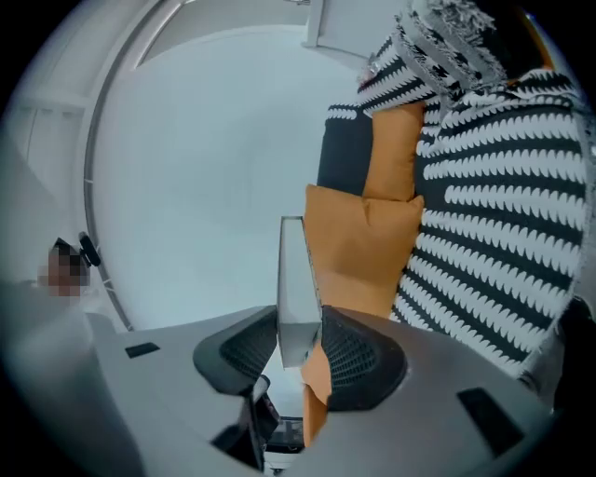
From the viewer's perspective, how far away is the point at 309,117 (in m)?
0.502

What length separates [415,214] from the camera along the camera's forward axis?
248 millimetres

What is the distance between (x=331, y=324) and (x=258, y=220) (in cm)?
59.0

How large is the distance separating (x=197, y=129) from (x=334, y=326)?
86.6 cm

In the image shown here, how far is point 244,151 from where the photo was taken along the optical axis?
53.6 cm

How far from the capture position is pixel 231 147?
0.526 meters

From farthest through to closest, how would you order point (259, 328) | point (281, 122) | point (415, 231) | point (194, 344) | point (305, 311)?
point (281, 122), point (415, 231), point (305, 311), point (259, 328), point (194, 344)

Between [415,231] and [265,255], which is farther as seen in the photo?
[265,255]

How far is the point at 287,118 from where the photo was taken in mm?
504

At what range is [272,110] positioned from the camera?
48.9 cm

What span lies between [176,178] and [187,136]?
0.705 feet

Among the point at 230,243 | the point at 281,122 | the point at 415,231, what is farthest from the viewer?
the point at 230,243

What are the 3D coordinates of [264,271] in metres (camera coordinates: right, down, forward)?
(-0.176, 0.175, 0.692)

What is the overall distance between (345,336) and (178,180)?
85.7 centimetres

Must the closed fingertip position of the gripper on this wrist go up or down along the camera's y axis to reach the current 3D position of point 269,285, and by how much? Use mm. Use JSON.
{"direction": "down", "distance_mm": 204}

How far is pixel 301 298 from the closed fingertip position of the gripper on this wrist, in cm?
1.0

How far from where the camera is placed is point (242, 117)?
49.1 cm

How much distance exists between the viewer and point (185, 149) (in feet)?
1.660

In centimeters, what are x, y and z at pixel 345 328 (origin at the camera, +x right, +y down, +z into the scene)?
(2.8, 5.6, 7.5)

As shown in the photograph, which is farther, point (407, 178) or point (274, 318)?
point (407, 178)

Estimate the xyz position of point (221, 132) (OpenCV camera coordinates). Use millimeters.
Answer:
(-355, -472, 503)

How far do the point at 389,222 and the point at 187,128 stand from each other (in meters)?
0.918

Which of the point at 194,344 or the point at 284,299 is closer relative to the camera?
the point at 194,344

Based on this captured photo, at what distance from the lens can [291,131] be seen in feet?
1.709

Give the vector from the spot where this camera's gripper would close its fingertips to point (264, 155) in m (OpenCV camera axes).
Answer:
(-0.146, -0.405, 0.439)

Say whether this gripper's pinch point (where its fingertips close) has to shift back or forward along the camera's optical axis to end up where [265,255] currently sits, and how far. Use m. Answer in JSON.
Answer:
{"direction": "forward", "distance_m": 0.562}

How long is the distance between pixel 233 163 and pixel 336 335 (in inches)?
26.98
